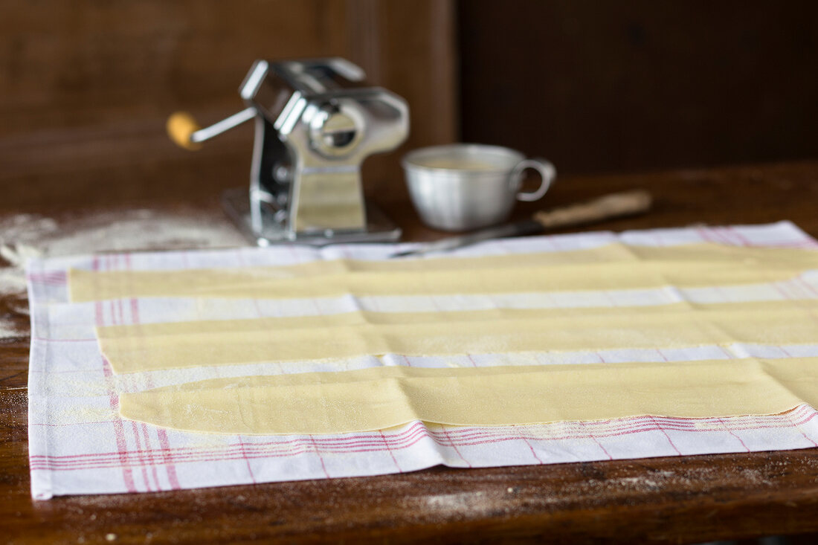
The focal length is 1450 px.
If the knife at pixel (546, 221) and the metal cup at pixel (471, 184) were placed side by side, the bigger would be the knife.
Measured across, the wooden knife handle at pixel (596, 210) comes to 0.02 m.
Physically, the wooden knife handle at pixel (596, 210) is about 0.10 m in length.
